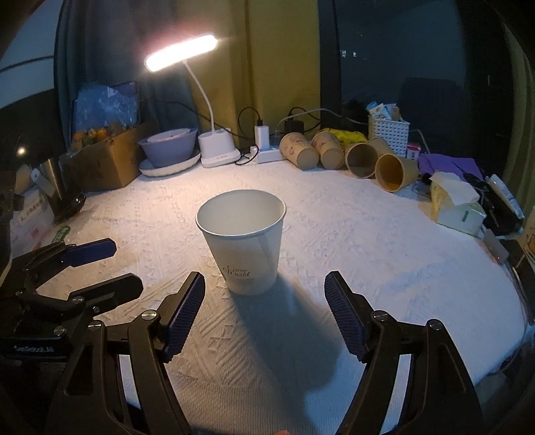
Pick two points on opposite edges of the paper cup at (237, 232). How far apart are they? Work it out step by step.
True size: about 9.2 cm
Opposite edges: (230, 289), (244, 190)
Apparent size = sqrt((244 - 230)^2 + (289 - 190)^2) = 100 px
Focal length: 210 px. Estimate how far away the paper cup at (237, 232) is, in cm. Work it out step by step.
Distance from the camera = focal length * true size / apparent size = 210 * 9.2 / 100 = 19.3 cm
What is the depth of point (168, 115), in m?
0.512
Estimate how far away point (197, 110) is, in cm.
48.2
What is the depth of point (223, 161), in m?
0.484
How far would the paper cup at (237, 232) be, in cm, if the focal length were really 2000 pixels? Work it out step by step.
Distance from the camera = focal length * true size / apparent size = 2000 * 9.2 / 100 = 184.0 cm
